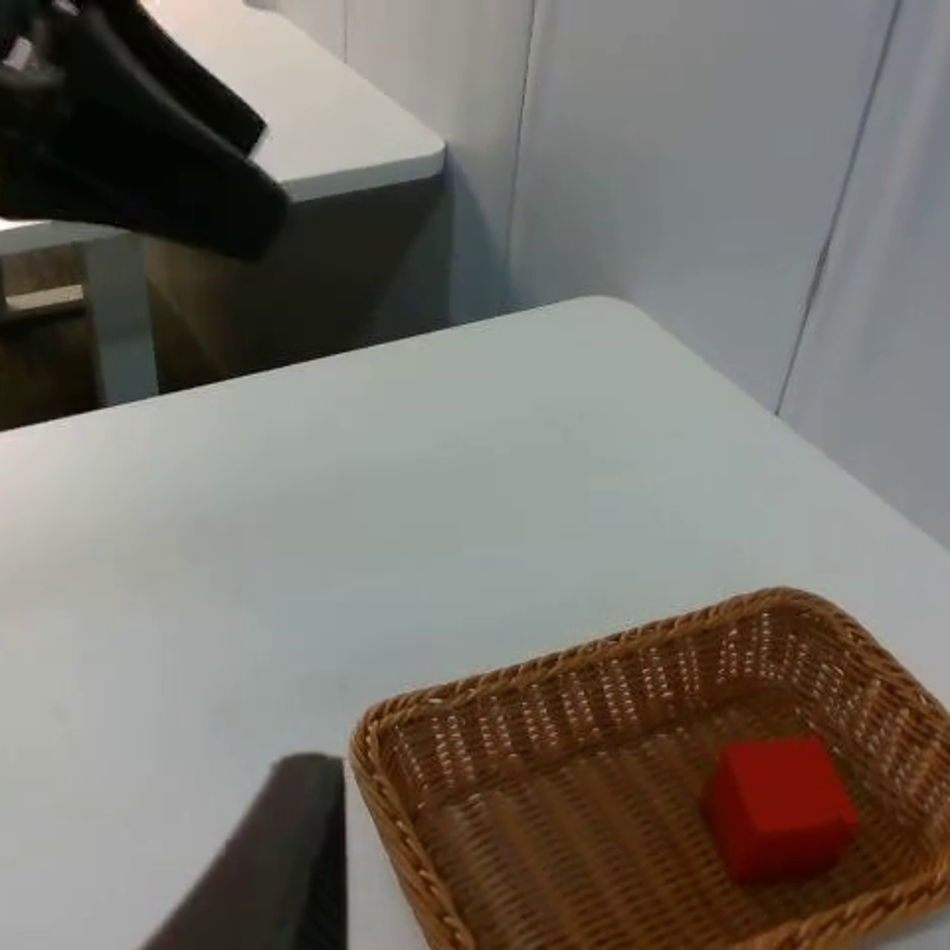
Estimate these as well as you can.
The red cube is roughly 6.8 cm across.
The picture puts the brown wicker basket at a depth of 63.1 cm.
